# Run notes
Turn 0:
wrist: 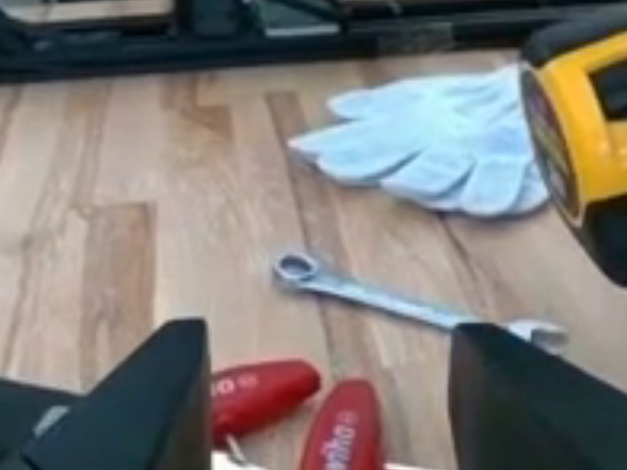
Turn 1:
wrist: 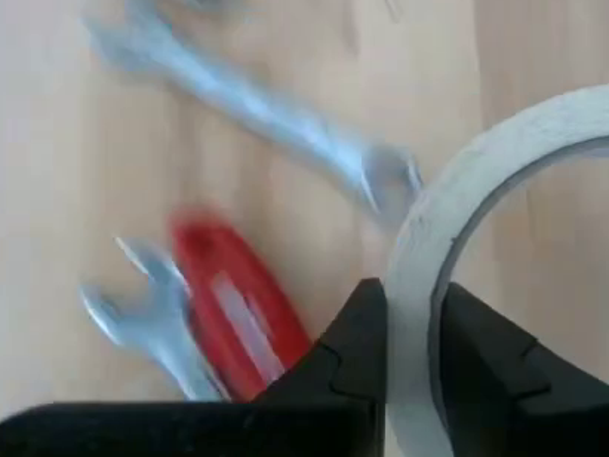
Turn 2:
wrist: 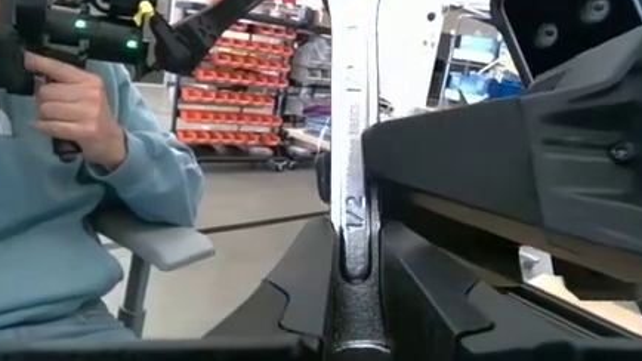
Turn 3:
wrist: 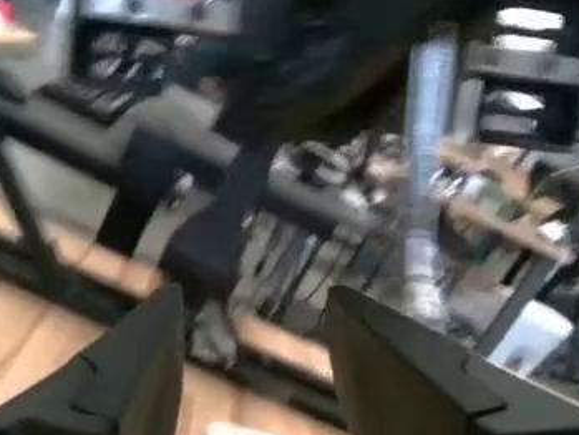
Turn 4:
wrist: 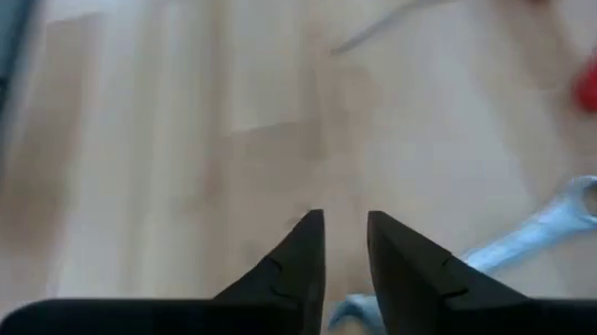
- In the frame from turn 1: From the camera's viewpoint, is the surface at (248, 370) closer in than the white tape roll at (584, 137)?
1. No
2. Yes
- 1.
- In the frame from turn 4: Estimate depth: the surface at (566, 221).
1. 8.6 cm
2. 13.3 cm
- 2.
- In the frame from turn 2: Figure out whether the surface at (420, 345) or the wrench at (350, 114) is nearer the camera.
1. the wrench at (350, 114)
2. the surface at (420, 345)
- 2.
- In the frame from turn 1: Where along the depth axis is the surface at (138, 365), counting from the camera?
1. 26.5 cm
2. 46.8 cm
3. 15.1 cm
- 3.
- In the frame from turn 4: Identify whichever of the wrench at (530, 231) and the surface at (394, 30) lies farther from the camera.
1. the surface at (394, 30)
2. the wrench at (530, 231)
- 1.
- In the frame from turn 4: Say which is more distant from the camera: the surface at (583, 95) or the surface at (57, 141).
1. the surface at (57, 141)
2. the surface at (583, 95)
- 1.
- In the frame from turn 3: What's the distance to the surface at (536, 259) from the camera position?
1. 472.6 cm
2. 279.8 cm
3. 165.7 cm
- 2.
